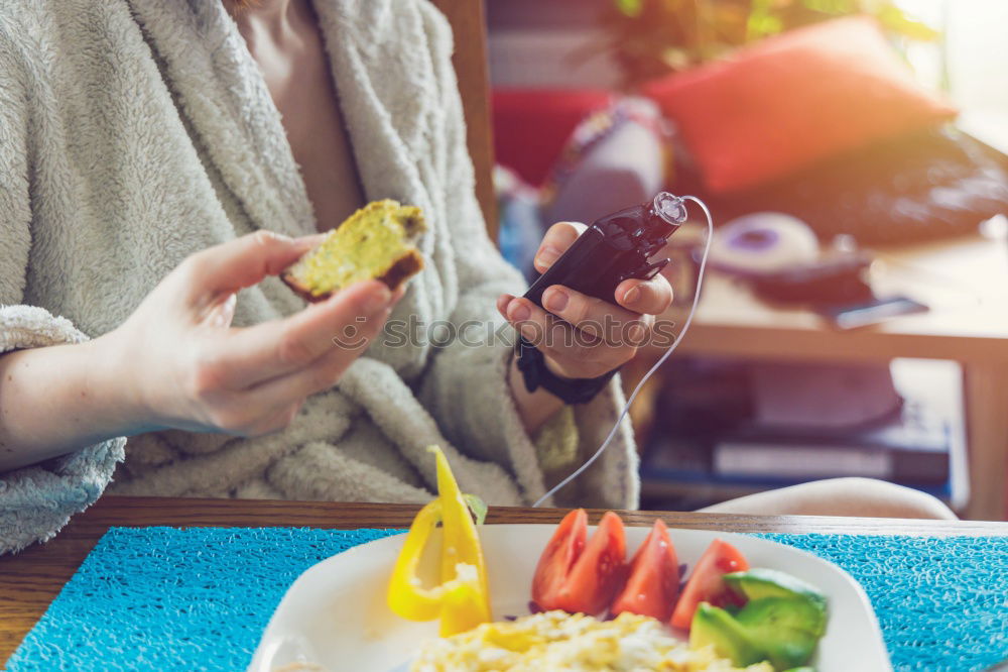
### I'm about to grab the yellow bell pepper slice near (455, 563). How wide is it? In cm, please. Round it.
I'd put it at 4 cm.

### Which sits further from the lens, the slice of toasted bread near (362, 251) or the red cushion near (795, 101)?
The red cushion is farther.

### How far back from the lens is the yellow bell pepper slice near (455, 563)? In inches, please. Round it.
Roughly 29 in from the viewpoint.

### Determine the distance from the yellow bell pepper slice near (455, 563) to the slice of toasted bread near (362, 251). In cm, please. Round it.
They're about 17 cm apart.

